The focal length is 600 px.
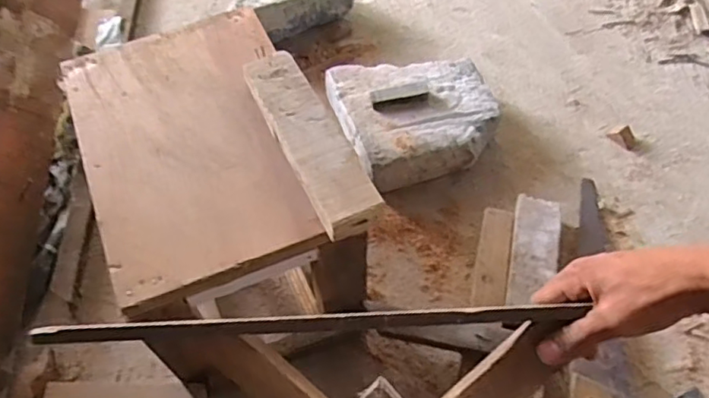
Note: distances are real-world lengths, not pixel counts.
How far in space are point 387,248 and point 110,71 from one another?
1.267ft

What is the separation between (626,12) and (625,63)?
4.59 inches

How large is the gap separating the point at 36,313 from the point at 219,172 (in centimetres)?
33.9

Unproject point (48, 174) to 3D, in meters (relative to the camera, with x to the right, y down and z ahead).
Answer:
(-0.428, -0.035, 0.814)

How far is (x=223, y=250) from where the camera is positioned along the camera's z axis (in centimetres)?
51.2

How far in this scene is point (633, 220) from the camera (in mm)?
765

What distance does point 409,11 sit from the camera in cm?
102.3

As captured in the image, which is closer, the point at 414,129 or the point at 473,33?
the point at 414,129

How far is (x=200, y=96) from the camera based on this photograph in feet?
2.028

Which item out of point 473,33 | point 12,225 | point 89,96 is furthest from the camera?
point 473,33

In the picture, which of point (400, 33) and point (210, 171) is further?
point (400, 33)

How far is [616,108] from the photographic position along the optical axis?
2.892 ft

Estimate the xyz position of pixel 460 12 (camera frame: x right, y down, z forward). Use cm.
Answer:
(17.9, -31.5, 102.0)

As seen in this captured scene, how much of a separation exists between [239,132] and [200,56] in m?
0.125

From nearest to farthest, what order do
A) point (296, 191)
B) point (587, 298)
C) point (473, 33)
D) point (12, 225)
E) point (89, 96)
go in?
point (587, 298)
point (296, 191)
point (89, 96)
point (12, 225)
point (473, 33)

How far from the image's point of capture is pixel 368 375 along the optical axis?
66.4cm

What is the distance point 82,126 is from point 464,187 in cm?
48.8

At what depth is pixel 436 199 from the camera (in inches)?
32.03

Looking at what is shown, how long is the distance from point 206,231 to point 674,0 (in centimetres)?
87.4

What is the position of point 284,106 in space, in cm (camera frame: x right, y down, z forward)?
(-6.7, -8.9, 57.0)

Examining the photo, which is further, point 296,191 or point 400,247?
point 400,247

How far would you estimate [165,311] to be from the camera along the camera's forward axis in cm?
50.6

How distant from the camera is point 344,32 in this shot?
0.995m
